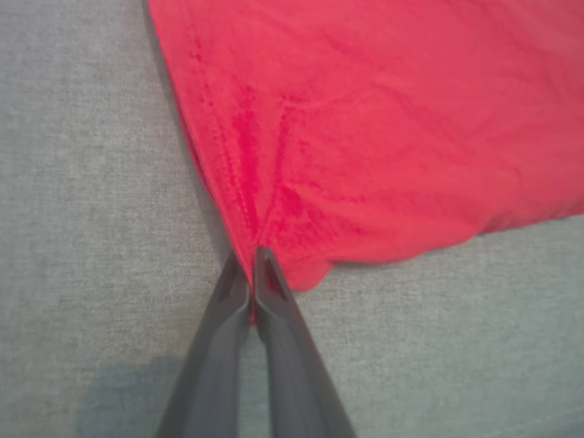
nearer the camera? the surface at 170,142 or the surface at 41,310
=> The surface at 41,310.
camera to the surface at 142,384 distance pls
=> 8.3 centimetres.
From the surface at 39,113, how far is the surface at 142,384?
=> 9.5 centimetres.
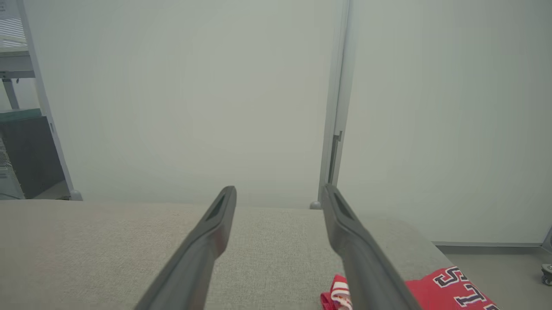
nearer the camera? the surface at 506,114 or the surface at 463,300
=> The surface at 463,300.
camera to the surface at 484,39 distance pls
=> 59.0 centimetres.
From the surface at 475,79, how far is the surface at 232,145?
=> 79.8 centimetres.
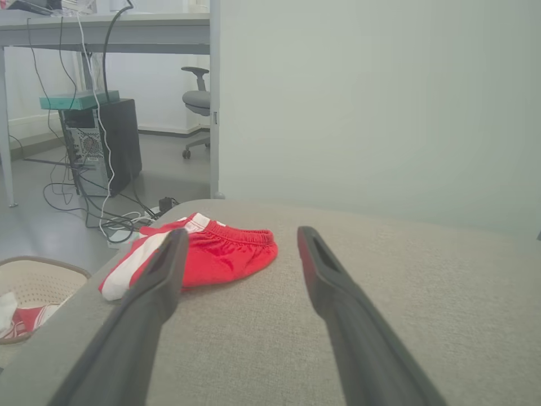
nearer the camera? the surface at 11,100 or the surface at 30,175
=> The surface at 30,175.
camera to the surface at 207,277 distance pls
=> 30.8 centimetres.
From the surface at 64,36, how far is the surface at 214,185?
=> 69.5 centimetres.
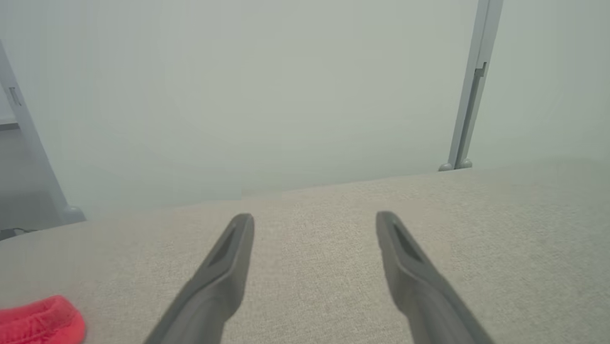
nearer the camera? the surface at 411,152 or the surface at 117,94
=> The surface at 117,94.
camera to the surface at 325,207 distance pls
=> 39.9 centimetres.
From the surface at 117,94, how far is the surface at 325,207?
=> 50.4 centimetres.
